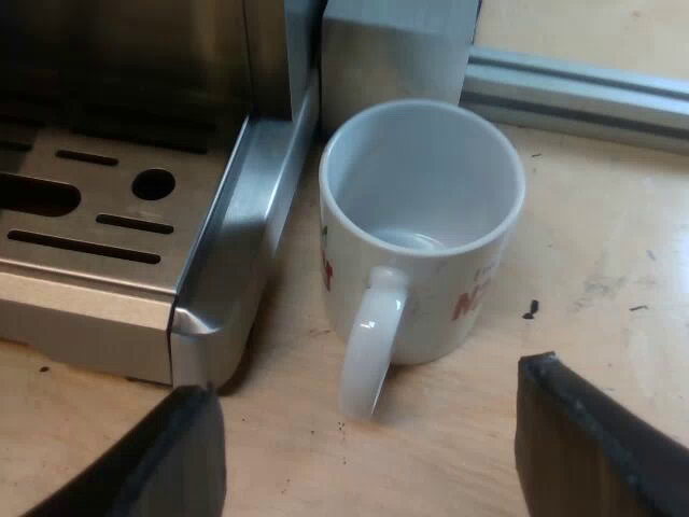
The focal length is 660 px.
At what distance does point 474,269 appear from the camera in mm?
258

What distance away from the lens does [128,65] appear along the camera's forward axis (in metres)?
0.322

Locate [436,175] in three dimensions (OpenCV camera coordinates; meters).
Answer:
(0.039, -0.045, 0.307)

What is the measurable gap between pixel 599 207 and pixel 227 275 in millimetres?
223

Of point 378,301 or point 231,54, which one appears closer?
point 378,301

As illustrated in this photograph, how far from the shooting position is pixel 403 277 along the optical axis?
0.251 m

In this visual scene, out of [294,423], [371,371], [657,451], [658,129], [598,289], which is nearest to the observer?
[657,451]

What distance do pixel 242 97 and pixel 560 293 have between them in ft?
0.631

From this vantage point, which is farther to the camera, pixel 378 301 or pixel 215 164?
pixel 215 164

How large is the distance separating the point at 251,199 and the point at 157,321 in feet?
0.238

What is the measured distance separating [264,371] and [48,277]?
0.104 meters

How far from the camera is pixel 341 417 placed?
12.06 inches

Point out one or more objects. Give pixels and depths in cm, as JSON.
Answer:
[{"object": "aluminium rail", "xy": [581, 92], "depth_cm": 38.8}]

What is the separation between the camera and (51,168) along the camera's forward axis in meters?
0.302

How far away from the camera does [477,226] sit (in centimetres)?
30.3

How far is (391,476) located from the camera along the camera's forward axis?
293 mm

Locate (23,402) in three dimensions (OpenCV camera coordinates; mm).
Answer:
(-151, 60, 302)

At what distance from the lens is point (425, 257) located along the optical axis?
243 millimetres
